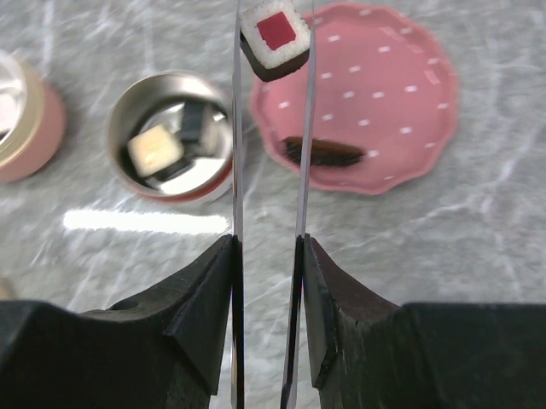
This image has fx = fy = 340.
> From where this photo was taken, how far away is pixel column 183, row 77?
28.9 cm
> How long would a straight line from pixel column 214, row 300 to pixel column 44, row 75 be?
37.2 cm
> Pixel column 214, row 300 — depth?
10.5 cm
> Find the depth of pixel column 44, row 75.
34.9 cm
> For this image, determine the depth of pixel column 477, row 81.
34.3 cm
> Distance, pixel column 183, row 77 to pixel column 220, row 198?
11.3 cm
